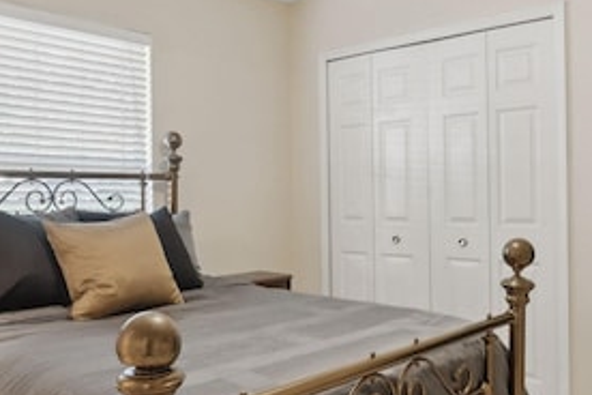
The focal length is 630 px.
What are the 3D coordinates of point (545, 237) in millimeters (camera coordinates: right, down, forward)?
(1256, 201, 3074)

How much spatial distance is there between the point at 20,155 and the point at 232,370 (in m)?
2.01

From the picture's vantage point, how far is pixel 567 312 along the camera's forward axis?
2989 mm

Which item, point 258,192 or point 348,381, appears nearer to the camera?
point 348,381

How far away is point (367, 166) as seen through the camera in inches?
153

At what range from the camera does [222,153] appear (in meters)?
3.93

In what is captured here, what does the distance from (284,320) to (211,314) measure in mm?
305

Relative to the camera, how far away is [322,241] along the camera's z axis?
412 centimetres

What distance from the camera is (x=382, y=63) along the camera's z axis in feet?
12.4

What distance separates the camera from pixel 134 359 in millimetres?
938

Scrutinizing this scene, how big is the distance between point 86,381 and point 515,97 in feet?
8.27

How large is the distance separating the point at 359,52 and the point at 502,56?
97 cm

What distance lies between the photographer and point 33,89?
3157 mm

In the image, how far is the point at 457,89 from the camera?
3.41m

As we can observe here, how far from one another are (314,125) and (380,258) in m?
1.00

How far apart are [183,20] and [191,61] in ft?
0.77

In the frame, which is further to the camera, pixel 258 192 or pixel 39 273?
pixel 258 192

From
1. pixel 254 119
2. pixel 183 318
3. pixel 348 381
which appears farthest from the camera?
pixel 254 119

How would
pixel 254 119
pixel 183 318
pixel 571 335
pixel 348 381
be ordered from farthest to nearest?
pixel 254 119
pixel 571 335
pixel 183 318
pixel 348 381

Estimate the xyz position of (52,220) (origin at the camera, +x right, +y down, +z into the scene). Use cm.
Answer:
(-96, 9, 260)

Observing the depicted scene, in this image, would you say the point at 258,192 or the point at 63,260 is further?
the point at 258,192

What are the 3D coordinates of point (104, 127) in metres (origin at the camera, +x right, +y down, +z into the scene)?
(-0.99, -0.36, 3.41)

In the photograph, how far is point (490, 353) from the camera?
5.87 ft
